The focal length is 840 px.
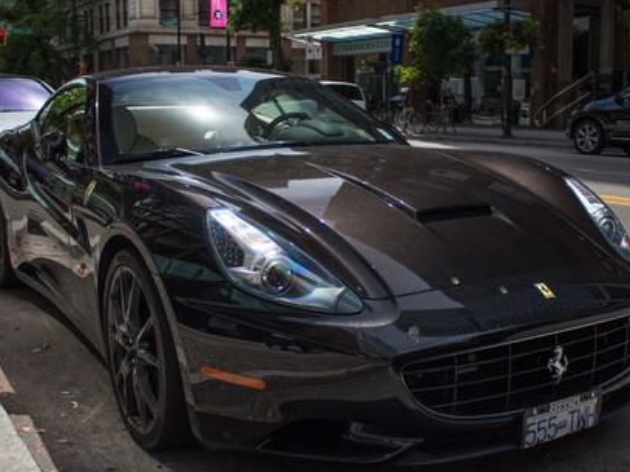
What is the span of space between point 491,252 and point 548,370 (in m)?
0.44

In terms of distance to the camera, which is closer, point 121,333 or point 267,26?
point 121,333

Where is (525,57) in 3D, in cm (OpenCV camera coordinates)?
(824, -698, 3265)

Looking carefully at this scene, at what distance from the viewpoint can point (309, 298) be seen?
8.50 feet

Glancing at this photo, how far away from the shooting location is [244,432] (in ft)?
8.74

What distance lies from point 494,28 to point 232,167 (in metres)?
24.1

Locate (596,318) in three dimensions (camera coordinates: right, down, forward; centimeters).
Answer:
(92, 27, 274)

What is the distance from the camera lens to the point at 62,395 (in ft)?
12.7

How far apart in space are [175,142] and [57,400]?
4.24 feet

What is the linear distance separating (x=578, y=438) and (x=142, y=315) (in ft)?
5.58

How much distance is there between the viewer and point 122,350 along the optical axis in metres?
3.35

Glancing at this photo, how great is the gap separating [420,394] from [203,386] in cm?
72

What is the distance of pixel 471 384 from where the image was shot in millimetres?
2556

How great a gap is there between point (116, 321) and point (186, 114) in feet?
3.82

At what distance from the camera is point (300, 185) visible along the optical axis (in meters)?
3.24

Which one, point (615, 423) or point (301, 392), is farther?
point (615, 423)

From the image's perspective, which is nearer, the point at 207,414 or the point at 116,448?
the point at 207,414

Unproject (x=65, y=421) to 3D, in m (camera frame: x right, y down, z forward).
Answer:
(-1.05, 0.79, 3.55)

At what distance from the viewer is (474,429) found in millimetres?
2561

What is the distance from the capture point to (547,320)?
2612mm

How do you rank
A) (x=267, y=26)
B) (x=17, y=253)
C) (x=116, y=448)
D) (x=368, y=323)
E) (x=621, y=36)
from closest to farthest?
(x=368, y=323), (x=116, y=448), (x=17, y=253), (x=621, y=36), (x=267, y=26)

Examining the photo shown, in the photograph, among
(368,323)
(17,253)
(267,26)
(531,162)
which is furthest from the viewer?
(267,26)

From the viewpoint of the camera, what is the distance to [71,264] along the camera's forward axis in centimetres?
394
